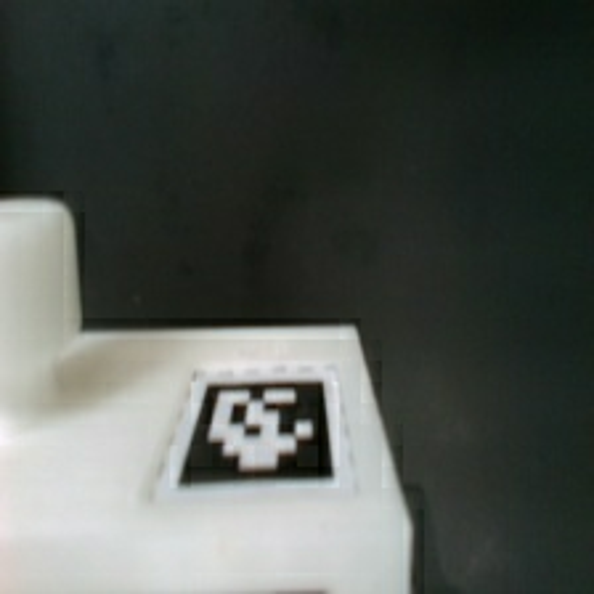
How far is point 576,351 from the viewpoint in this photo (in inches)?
5.38

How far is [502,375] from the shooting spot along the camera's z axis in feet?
0.455

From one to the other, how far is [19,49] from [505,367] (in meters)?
0.163

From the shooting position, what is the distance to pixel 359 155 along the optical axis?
0.130m

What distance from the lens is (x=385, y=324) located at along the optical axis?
138mm

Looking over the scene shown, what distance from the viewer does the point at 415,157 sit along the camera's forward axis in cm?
12.9

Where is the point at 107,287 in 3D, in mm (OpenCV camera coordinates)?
(-64, -1, 139)

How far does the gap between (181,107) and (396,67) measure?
66 millimetres

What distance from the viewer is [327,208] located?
0.132 m

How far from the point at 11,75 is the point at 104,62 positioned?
3.0 cm

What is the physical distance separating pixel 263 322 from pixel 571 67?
10.3 centimetres

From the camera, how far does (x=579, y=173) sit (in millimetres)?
129

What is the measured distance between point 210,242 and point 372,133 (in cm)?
5.5

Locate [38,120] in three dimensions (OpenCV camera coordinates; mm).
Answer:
(-82, -30, 131)

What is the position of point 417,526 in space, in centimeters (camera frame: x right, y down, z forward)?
(4.1, 4.6, 14.8)

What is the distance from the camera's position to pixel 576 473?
14.3 centimetres

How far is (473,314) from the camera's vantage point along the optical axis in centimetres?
13.6

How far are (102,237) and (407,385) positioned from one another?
104 millimetres
